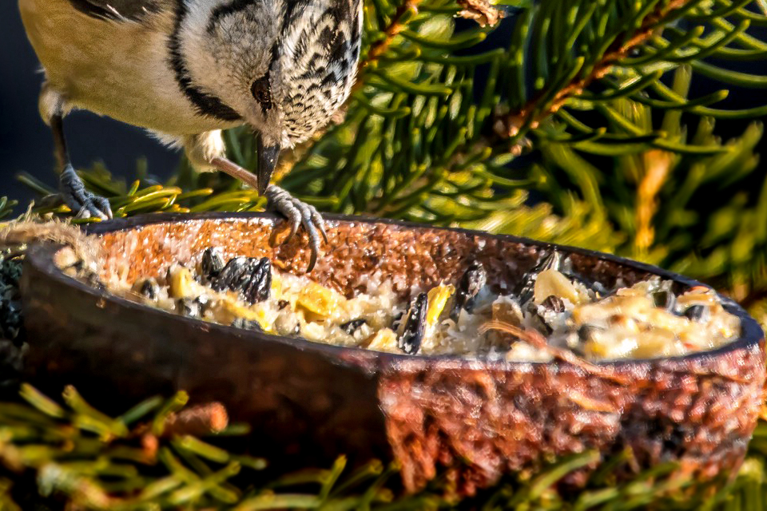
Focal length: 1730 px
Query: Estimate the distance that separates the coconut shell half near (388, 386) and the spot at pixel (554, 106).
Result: 0.134 m.
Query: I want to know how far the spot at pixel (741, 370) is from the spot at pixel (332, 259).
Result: 0.096 m.
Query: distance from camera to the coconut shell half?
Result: 0.250 m.
